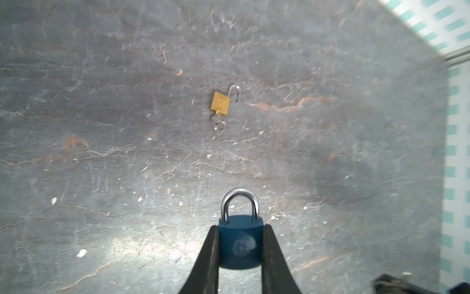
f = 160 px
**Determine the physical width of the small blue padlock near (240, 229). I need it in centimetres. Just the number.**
2.3

